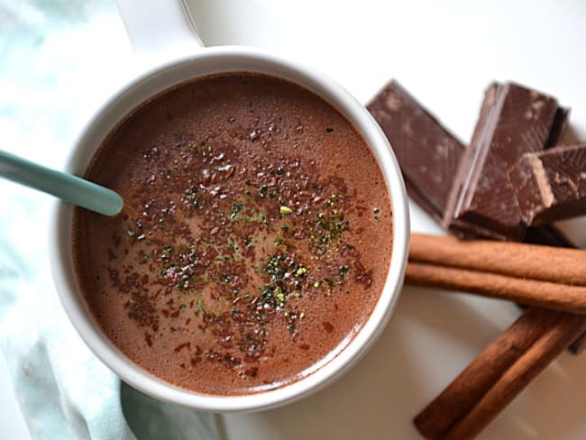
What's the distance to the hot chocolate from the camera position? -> Approximately 32.4 cm
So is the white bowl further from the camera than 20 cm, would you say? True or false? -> True
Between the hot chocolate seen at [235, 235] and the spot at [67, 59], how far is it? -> Approximately 8.2 cm
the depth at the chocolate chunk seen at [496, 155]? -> Approximately 35.5 cm
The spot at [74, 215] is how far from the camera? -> Approximately 32.4 cm
